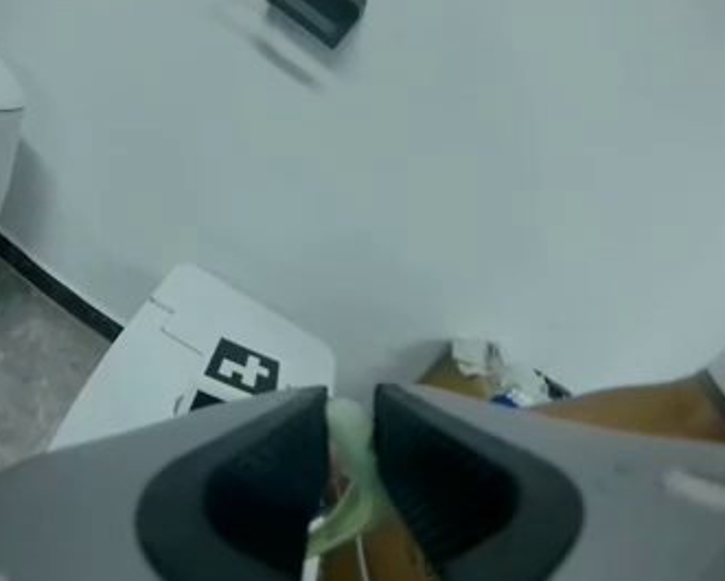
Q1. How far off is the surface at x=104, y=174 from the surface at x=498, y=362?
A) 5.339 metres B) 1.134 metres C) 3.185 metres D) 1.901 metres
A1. B

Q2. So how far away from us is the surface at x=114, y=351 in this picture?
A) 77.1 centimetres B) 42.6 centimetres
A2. B

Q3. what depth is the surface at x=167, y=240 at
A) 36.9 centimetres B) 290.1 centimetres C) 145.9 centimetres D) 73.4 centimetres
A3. D

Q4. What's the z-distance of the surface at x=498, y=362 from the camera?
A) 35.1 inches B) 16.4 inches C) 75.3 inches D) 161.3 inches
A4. A

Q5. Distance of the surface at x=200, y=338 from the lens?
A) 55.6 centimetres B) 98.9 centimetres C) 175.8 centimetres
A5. A

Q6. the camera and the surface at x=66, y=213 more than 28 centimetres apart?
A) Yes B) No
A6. A

